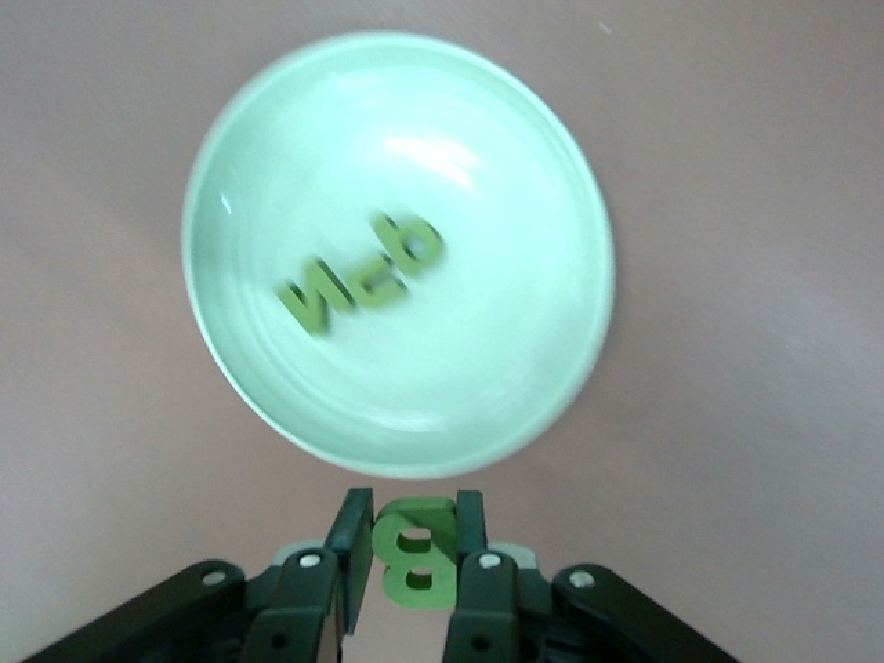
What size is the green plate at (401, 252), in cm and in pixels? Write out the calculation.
True size ≈ 20.2 cm
Edge pixels: (296, 53), (499, 458)
Size in pixels = √((499 - 296)² + (458 - 53)²) = 453 px
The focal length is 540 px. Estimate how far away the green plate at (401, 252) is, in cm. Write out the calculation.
Depth = focal length × true size / size in pixels = 540 × 20.2 / 453 = 24.1 cm
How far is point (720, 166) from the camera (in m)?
0.231
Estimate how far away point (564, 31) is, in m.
0.228
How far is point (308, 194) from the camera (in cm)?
26.0
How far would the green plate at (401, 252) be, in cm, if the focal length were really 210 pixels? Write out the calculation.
Depth = focal length × true size / size in pixels = 210 × 20.2 / 453 = 9.4 cm
